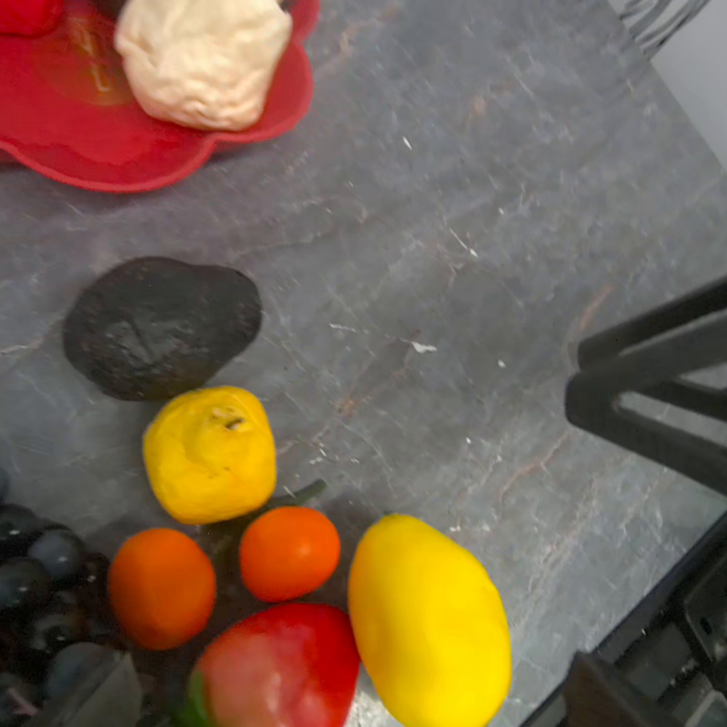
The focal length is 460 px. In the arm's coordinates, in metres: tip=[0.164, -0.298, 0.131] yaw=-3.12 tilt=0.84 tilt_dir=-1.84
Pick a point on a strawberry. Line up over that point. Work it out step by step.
Strawberry: pixel (277, 694)
Going straight down, the gripper lands at: (280, 636)
Error right in the image ≈ -0.001 m
Error up in the image ≈ -0.016 m
Image right, in the arm's axes = (cos(yaw), sin(yaw)) = (cos(-3.12), sin(-3.12)) = (-1.000, -0.022)
Image up, in the arm's axes = (-sin(yaw), cos(yaw)) = (0.022, -1.000)
Move = error right · image right + error up · image up = -0.001 · (-1.000, -0.022) + (-0.016) · (0.022, -1.000) = (0.001, 0.016) m
Goal = tip + move = (0.164, -0.298) + (0.001, 0.016) = (0.165, -0.282) m
Length of the move = √(0.001² + 0.016²) = 0.016 m
Lined up already (within 0.02 m)? 0.016 < 0.02, so yes
